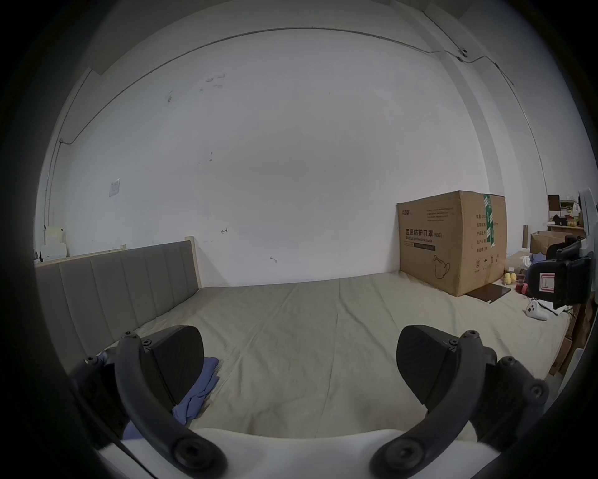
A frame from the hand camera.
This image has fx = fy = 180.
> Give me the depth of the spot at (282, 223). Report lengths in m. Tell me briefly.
1.171 meters, roughly.
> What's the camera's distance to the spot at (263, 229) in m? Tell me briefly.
Approximately 1.172 meters.
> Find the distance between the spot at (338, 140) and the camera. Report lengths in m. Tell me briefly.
About 1.125 meters.
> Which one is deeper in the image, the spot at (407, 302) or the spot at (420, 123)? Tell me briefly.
The spot at (420, 123) is more distant.
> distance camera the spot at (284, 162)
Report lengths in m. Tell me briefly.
I'd estimate 1.138 meters.
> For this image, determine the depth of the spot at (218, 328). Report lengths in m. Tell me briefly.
I'd estimate 0.601 meters.
